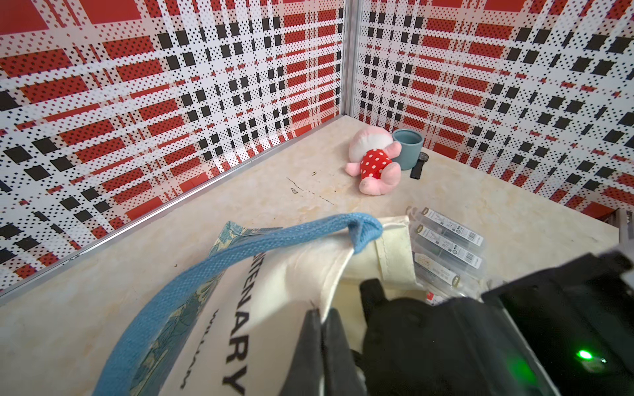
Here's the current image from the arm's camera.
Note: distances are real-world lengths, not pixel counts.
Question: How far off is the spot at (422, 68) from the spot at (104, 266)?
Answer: approx. 0.83 m

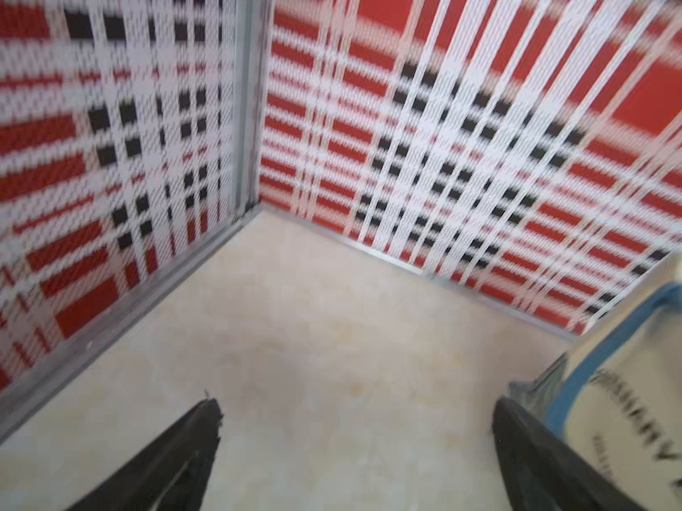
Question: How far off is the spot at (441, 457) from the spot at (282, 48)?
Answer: approx. 0.55 m

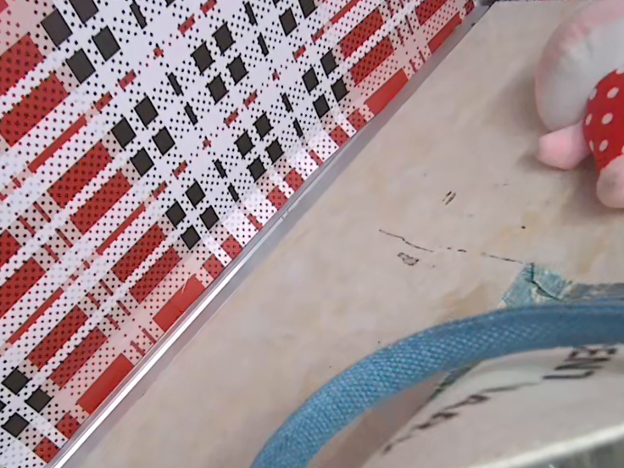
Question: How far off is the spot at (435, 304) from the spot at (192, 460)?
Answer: approx. 0.24 m

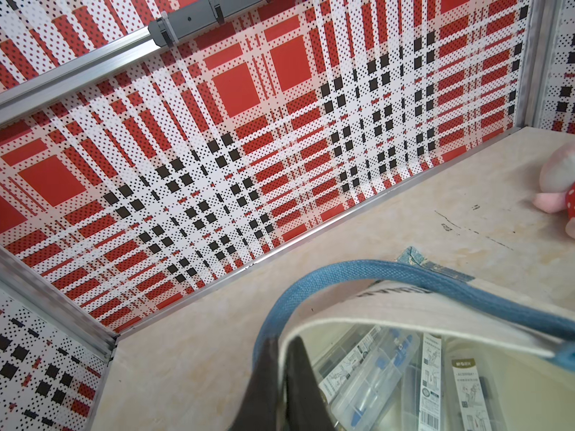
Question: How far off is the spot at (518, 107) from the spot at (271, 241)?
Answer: approx. 0.74 m

